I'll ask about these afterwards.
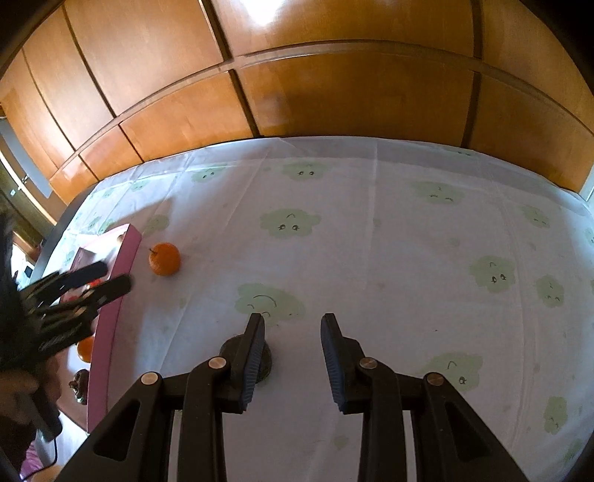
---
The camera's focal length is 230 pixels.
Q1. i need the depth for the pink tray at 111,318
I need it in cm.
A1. 21.3 cm

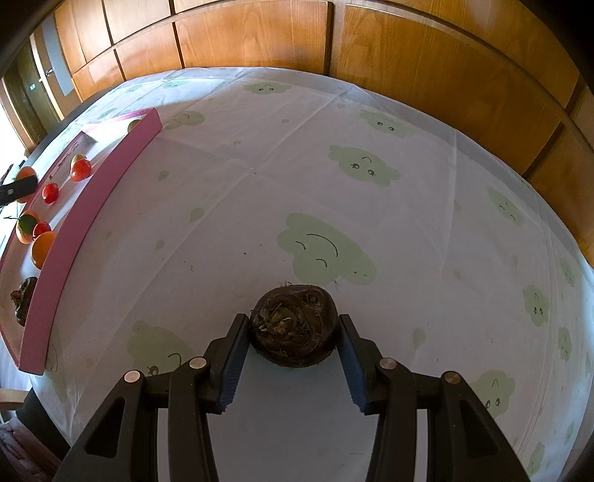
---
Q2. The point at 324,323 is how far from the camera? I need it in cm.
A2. 10.4 cm

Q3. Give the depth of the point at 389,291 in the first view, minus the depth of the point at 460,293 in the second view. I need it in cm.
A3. 5.5 cm

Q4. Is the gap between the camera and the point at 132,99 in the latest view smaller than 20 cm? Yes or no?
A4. No

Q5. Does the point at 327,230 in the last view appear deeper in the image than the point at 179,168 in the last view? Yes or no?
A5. No

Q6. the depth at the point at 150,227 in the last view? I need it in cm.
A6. 14.9 cm

